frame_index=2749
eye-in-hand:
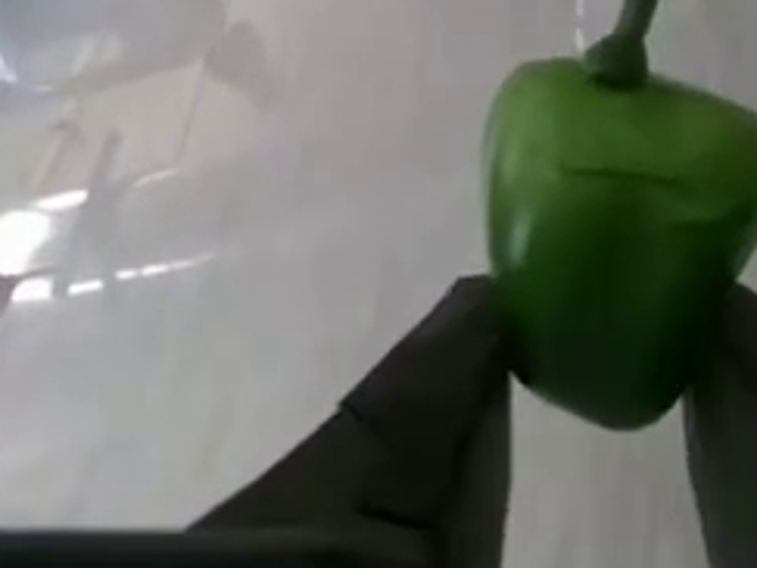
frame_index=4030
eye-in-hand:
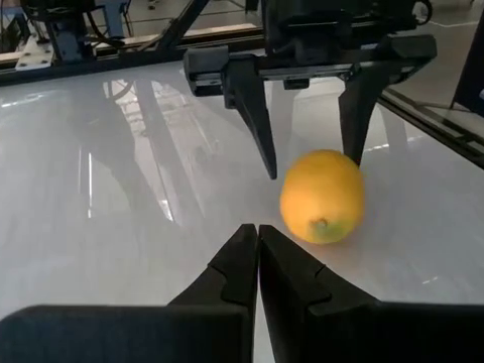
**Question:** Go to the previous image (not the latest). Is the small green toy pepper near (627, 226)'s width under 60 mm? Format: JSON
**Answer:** {"answer": true}

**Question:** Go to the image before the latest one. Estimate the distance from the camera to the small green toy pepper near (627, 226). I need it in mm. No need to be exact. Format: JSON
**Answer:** {"answer_mm": 88}

